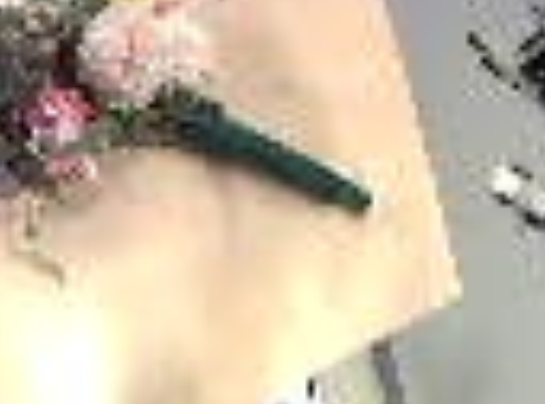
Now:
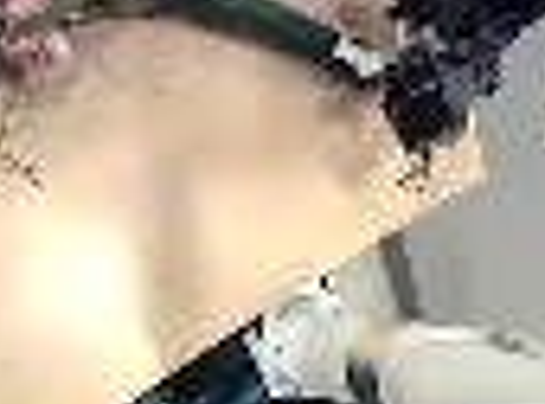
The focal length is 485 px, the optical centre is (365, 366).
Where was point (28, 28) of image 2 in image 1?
[65, 153]
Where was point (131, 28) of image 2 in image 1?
[150, 157]
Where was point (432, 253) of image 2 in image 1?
[422, 369]
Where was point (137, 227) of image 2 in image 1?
[144, 329]
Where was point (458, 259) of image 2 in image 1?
[446, 375]
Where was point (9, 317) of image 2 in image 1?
[26, 396]
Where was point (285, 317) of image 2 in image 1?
out of view
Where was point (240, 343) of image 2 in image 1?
out of view
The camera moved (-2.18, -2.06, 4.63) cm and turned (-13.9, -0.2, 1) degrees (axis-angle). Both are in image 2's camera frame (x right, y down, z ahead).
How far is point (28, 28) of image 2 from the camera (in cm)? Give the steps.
In image 1: (65, 153)
Lens distortion: too large to triangulate
Estimated depth ~ 20.8 cm
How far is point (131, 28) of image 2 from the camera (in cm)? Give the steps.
In image 1: (150, 157)
Lens distortion: too large to triangulate
Estimated depth ~ 32.4 cm
